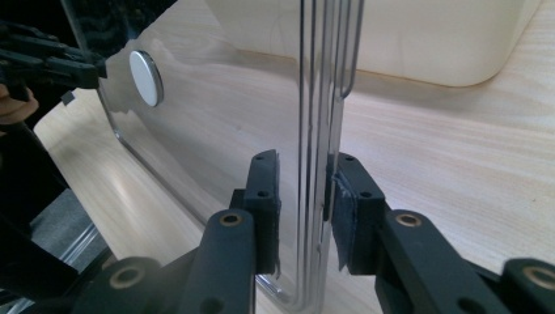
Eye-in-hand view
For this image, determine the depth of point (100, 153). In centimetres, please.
34.2
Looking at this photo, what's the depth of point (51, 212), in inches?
54.9
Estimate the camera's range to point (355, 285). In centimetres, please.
15.3
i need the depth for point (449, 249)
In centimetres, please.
6.0
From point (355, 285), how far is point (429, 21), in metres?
0.159
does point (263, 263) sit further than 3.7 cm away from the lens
yep
